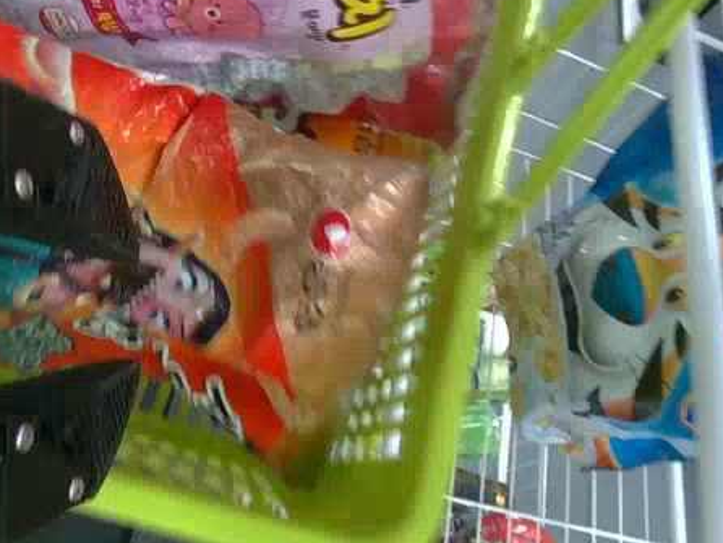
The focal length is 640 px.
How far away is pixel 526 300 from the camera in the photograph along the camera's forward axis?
49.1 centimetres

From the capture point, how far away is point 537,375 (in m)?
0.462

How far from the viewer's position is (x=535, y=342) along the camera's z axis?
46.8cm

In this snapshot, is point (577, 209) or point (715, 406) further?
point (577, 209)

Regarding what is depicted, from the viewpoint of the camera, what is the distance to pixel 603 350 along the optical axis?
1.366 feet

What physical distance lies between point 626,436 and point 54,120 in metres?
0.391

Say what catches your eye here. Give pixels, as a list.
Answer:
- orange bag [318, 229]

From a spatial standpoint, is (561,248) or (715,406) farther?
(561,248)

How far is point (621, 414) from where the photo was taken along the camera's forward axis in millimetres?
402

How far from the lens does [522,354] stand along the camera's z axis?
0.481 m

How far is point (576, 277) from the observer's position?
1.482ft

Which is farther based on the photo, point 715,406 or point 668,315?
point 668,315

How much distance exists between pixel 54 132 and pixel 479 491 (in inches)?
24.05

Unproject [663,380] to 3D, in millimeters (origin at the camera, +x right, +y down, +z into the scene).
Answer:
(181, 66, 380)

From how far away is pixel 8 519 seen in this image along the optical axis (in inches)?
4.92

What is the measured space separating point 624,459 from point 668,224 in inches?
6.44

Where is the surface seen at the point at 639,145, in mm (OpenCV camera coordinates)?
(202, -92, 470)

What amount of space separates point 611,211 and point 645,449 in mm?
165
